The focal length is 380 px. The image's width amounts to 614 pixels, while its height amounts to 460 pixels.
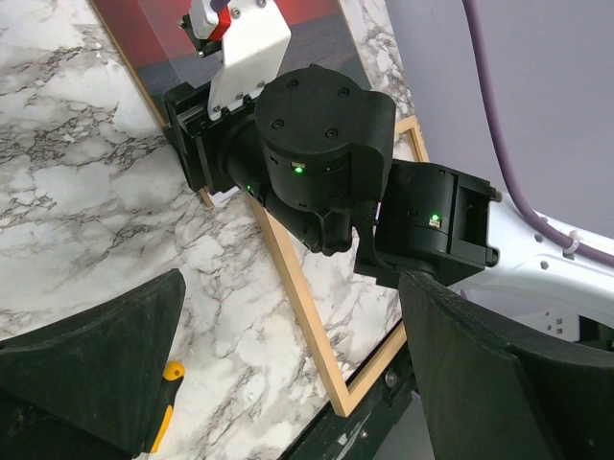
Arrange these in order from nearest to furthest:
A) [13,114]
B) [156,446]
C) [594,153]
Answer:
[13,114] < [156,446] < [594,153]

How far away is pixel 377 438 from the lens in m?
0.57

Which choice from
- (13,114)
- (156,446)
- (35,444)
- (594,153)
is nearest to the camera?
(35,444)

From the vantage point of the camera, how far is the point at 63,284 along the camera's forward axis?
11.93 inches

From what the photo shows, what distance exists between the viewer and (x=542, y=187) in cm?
71.0

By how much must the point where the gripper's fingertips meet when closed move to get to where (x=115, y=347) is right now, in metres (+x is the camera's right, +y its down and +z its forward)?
(-0.043, 0.010, -0.055)

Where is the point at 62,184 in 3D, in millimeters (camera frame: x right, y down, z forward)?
(-205, -42, 309)

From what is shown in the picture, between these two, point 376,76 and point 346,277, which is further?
point 376,76

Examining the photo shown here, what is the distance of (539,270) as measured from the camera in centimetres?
24.1

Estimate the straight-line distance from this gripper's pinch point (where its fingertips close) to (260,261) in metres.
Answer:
0.30

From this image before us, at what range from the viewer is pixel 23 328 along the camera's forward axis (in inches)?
11.09

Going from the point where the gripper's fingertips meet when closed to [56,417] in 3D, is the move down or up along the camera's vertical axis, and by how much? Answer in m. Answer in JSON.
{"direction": "down", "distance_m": 0.017}

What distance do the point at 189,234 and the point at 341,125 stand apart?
253mm

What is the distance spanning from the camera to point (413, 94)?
782 millimetres

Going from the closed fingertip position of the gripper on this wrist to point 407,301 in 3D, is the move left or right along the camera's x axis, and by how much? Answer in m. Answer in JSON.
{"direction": "right", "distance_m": 0.042}

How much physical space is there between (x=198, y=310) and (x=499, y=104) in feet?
2.13

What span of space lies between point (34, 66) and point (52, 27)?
1.62 inches

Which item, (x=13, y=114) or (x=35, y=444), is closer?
(x=35, y=444)

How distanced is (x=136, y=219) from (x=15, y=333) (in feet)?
0.42

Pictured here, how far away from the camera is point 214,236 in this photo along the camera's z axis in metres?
0.41

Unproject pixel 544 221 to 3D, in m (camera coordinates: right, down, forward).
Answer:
(0.156, -0.008, 0.247)

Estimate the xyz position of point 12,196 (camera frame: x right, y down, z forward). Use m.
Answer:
(-0.228, -0.029, 0.285)

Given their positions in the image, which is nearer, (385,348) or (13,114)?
(13,114)

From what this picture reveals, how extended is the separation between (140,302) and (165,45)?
14.26 inches

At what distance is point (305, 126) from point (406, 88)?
65.1cm

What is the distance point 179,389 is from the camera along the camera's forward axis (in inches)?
14.33

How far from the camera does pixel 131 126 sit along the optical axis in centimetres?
35.4
